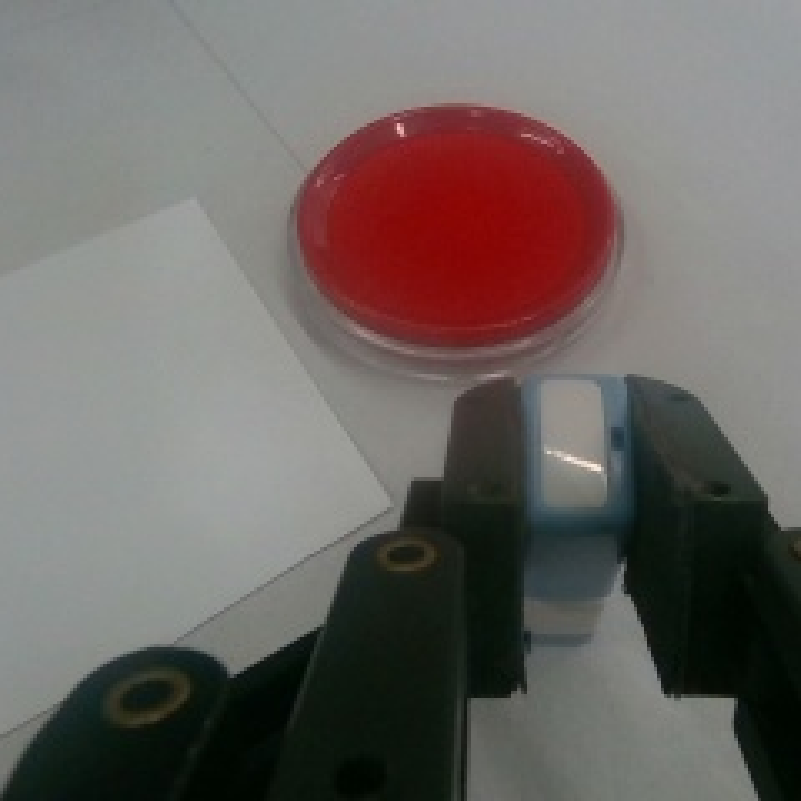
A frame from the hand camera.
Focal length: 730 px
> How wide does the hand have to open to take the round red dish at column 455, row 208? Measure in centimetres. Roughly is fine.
7 cm, roughly.
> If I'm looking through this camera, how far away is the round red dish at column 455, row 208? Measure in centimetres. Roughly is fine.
Roughly 18 cm from the viewpoint.
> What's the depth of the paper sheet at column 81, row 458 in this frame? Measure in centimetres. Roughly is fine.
15 cm or so.
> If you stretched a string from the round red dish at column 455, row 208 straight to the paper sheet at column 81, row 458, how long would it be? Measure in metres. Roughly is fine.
The distance is about 0.10 m.
